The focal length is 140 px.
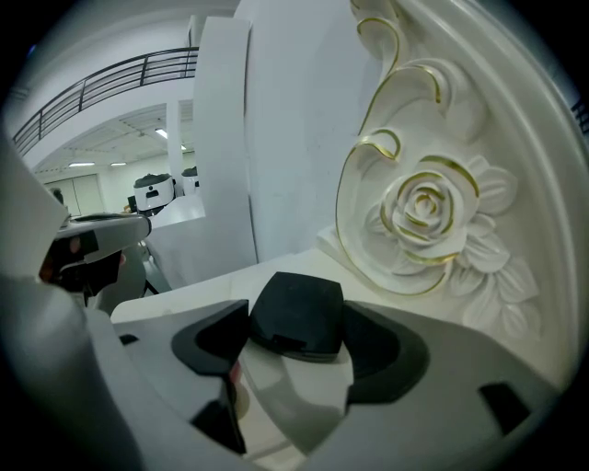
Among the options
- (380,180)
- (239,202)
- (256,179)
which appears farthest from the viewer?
(239,202)

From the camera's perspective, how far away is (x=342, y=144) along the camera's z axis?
172 millimetres

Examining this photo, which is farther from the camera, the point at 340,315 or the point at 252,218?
the point at 252,218

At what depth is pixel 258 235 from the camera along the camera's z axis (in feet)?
2.428

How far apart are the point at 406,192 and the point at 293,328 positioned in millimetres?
115

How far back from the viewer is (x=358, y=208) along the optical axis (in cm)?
12.2

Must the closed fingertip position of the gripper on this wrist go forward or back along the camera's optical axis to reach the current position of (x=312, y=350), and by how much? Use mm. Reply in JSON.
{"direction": "back", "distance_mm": 34}

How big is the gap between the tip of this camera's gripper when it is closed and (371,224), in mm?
95

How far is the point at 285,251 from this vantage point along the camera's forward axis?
1.451 feet

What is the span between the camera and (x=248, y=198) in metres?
0.710

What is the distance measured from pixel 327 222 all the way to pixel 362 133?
0.523 feet

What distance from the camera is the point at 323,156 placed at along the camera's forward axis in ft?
0.690

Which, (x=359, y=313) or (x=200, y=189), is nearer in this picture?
(x=359, y=313)

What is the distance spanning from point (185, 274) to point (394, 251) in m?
0.944

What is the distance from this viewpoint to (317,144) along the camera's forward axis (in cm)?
21.3

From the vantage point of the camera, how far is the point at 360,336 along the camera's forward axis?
7.0 cm

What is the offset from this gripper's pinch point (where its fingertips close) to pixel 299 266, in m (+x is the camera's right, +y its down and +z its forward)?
(0.011, -0.013, 0.058)

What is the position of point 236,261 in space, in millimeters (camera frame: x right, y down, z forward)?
(-373, 177, 813)

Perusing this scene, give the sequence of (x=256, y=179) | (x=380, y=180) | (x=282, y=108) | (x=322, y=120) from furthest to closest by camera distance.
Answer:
(x=256, y=179)
(x=282, y=108)
(x=322, y=120)
(x=380, y=180)

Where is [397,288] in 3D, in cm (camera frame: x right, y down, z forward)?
(8.5, 4.7, 9.7)

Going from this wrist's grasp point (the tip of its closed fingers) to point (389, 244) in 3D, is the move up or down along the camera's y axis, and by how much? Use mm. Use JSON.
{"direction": "up", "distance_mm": 44}

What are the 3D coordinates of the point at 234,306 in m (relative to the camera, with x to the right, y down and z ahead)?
(-0.043, 0.052, 0.086)

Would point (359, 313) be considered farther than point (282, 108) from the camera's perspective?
No

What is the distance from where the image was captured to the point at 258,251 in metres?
0.837

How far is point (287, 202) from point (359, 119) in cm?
25.1

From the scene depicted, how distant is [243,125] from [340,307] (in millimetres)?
789

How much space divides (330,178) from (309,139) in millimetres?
91
